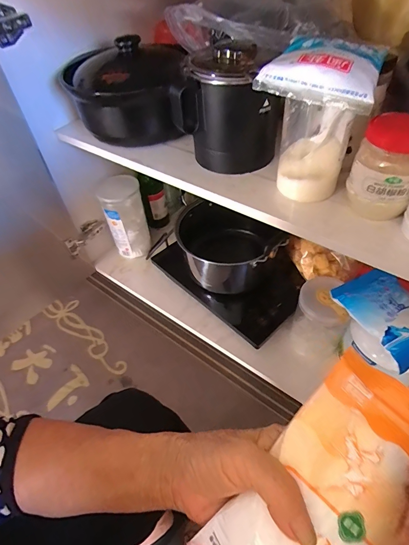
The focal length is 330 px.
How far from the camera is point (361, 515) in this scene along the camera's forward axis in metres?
0.192

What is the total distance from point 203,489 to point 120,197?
0.676 metres

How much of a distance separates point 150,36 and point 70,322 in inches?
29.64

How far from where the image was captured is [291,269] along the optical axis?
0.754 metres

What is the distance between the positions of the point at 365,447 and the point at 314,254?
1.828 feet

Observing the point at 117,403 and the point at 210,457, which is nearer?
the point at 210,457

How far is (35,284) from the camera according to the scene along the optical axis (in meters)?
0.897

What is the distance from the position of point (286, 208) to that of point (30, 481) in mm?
430

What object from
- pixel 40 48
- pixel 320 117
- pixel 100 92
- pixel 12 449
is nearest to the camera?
pixel 12 449

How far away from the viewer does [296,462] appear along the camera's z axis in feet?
0.675

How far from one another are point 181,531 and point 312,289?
1.579 feet

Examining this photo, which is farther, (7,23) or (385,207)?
(7,23)

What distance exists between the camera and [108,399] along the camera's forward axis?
0.347 meters

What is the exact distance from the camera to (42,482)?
25.2cm

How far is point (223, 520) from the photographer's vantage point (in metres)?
0.208

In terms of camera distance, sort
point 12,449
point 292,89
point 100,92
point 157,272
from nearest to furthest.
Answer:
point 12,449, point 292,89, point 100,92, point 157,272

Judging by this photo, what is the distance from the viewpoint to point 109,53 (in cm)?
58.1

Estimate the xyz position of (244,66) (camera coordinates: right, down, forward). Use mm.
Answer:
(55, -282, 452)

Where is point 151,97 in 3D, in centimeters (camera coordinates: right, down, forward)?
(-8.5, -28.1, 53.1)

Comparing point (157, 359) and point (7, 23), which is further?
point (157, 359)

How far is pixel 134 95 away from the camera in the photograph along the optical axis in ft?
1.732

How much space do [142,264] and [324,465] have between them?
749 millimetres

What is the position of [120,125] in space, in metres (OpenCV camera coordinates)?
(-0.142, -0.250, 0.563)
